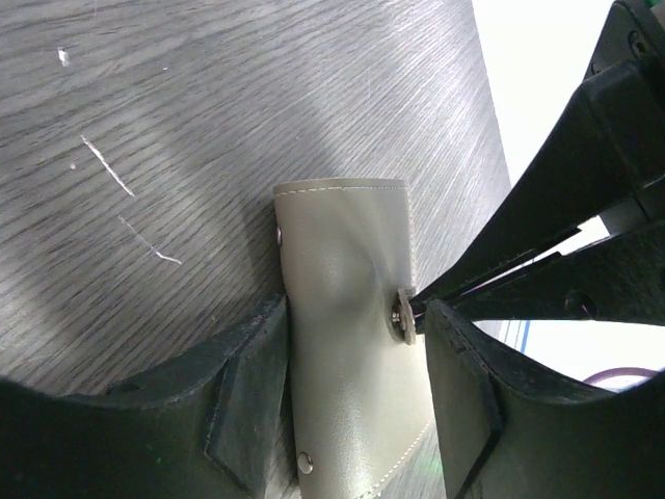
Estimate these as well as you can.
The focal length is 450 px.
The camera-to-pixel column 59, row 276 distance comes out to ninety-nine millimetres.
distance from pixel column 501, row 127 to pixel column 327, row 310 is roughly three hundred eighty-one millimetres
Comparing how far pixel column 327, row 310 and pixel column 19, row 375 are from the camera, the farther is pixel column 327, row 310.
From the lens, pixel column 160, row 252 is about one hundred nineteen millimetres away.
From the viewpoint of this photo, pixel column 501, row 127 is four hundred forty-nine millimetres away.
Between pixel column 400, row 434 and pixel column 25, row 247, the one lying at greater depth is pixel column 400, row 434.
